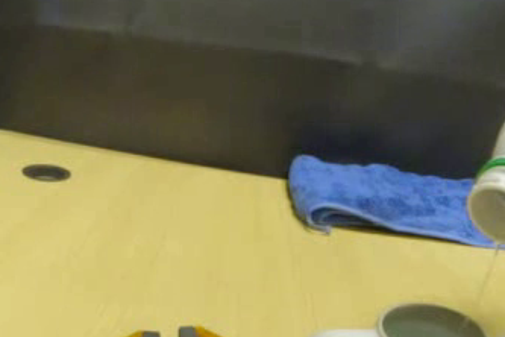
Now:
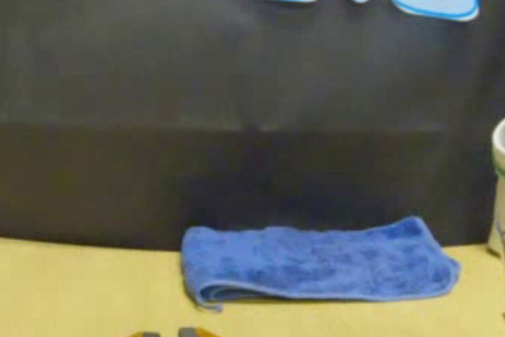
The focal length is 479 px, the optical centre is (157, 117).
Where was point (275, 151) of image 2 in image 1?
[389, 90]
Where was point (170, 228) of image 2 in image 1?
[283, 151]
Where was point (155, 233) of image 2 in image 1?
[268, 154]
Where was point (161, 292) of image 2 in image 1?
[270, 212]
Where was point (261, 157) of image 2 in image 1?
[375, 94]
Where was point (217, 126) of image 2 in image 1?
[338, 59]
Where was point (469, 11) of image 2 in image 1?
out of view
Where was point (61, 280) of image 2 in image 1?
[173, 191]
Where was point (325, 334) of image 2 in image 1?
[424, 264]
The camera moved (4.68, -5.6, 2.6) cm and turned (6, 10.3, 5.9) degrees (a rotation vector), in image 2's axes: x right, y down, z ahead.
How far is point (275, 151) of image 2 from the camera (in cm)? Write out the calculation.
Match in image 1: (389, 90)
Lens distortion: too large to triangulate
Estimated depth ≈ 65.8 cm
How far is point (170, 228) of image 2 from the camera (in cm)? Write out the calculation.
Match in image 1: (283, 151)
Lens distortion: too large to triangulate
Estimated depth ≈ 66.8 cm
